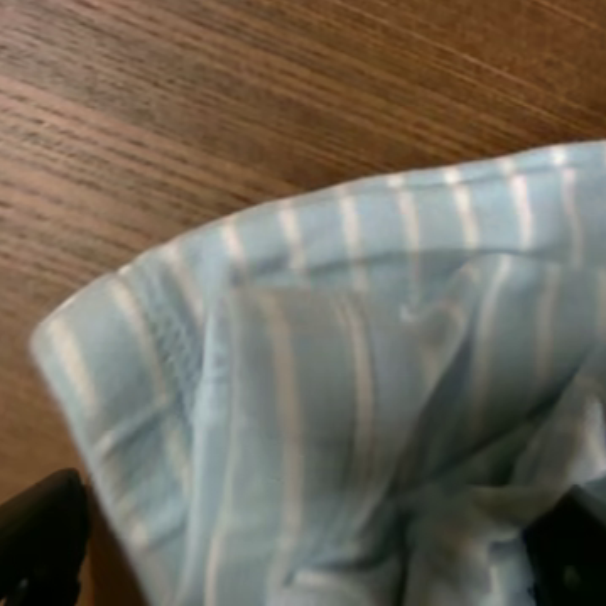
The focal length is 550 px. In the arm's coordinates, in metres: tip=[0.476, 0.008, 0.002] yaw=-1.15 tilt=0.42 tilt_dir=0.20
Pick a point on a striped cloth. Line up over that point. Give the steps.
Striped cloth: pixel (429, 345)
Where the gripper would land: (306, 497)
Offset right in the picture ≈ 0.022 m
Offset up in the picture ≈ 0.026 m
Picture right, in the arm's axes = (cos(yaw), sin(yaw)) = (cos(-1.15), sin(-1.15)) = (0.408, -0.913)
Picture up, in the arm's axes = (-sin(yaw), cos(yaw)) = (0.913, 0.408)
Move = offset right · picture right + offset up · picture up = 0.022 · (0.408, -0.913) + 0.026 · (0.913, 0.408) = (0.033, -0.009) m
Goal = tip + move = (0.476, 0.008) + (0.033, -0.009) = (0.509, -0.001) m
Distance to move = √(0.033² + (-0.009)²) = 0.034 m
Lined up before the move (within 0.02 m)? 0.034 ≥ 0.02, so no
